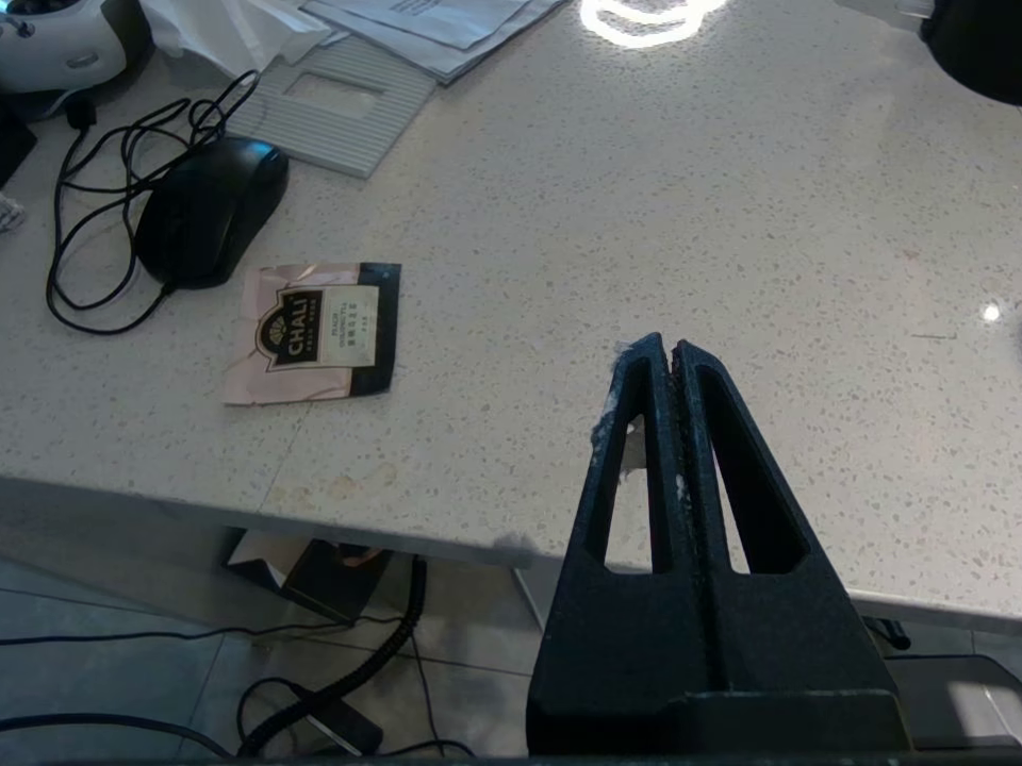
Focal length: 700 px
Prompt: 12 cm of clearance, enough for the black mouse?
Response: yes

